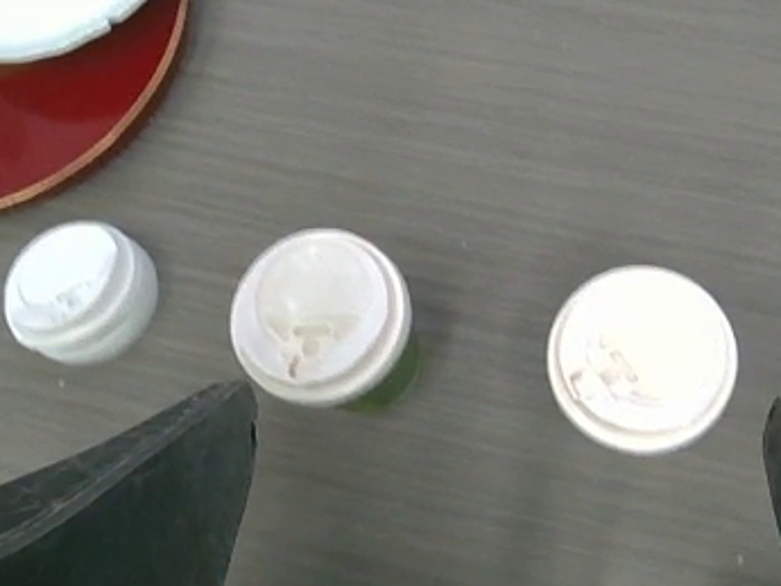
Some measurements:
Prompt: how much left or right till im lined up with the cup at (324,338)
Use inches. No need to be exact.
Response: Close to 4in left.

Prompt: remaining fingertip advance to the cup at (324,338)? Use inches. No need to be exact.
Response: 7in from the fingertips.

